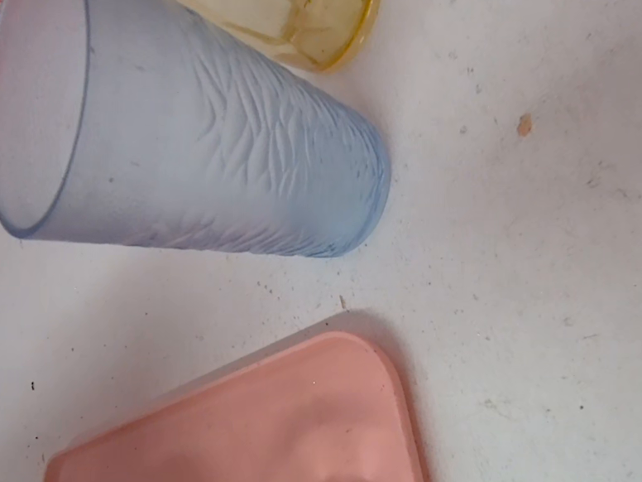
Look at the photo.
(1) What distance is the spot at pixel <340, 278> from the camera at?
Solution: approx. 27.3 cm
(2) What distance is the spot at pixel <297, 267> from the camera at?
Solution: approx. 29.5 cm
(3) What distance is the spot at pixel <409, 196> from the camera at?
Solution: approx. 25.0 cm
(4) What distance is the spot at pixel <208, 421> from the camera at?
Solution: approx. 32.8 cm
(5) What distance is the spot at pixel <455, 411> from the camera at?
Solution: approx. 21.9 cm
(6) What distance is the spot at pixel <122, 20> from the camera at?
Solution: approx. 16.3 cm
